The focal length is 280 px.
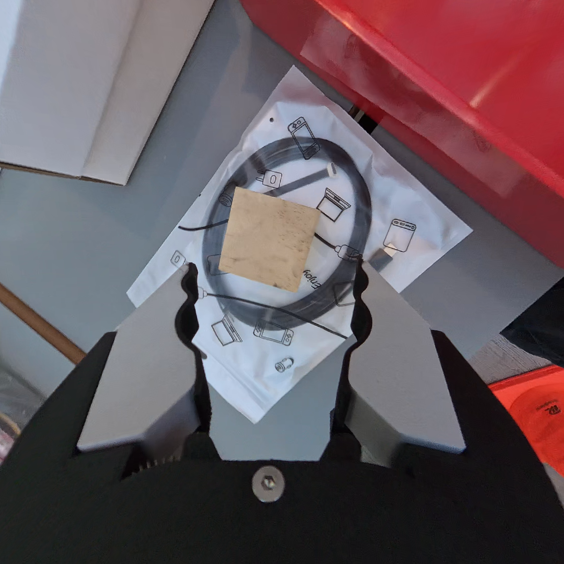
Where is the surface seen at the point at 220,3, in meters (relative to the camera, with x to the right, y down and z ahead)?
(-0.042, -0.189, 0.196)

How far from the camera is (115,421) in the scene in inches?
2.47

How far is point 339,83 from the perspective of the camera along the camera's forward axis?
0.17m

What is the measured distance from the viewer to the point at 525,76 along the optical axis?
17.1 centimetres

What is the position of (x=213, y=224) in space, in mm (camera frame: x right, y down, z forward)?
(-53, -44, 218)

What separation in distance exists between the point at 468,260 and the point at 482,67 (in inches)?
4.58

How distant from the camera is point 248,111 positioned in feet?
0.67

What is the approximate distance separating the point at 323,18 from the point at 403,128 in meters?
0.08

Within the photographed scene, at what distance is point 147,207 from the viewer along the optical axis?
0.23 meters

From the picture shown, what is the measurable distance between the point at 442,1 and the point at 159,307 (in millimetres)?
234

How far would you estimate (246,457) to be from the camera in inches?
10.22

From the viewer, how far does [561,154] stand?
17.5cm

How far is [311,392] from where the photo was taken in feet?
0.77

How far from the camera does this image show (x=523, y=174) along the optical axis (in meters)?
0.10

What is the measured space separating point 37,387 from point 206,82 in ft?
1.06

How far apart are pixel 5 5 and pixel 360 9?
18.2 centimetres

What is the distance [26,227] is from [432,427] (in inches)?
13.54

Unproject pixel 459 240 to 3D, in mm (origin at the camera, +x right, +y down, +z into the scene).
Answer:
(118, -27, 191)
